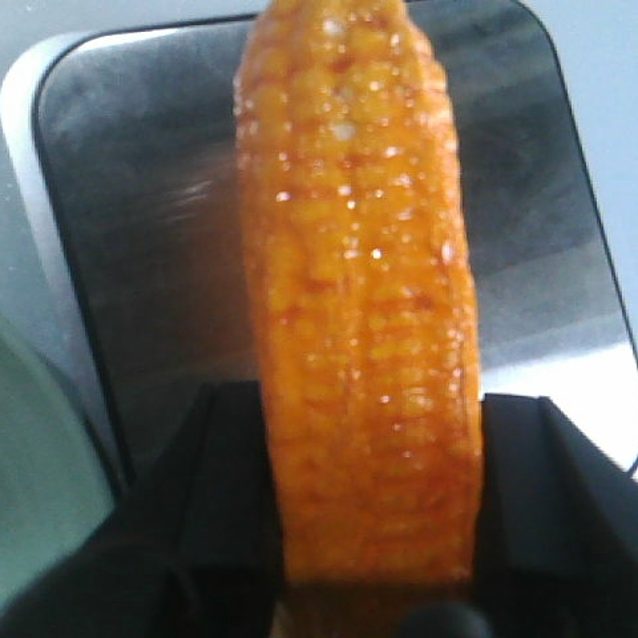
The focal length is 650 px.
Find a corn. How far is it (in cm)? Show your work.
Pixel: (360, 289)
Endpoints: (251, 304), (470, 280)
Size in the image = √((470 − 251)² + (304 − 280)²) = 220 px
True size ≈ 3.2 cm
Depth = focal length × true size ÷ size in the image = 650 × 3.2 ÷ 220 = 9.5 cm
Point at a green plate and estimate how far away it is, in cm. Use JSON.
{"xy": [29, 485], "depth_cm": 14.7}
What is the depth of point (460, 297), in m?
0.094
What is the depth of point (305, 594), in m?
0.090
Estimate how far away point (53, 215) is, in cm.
13.5
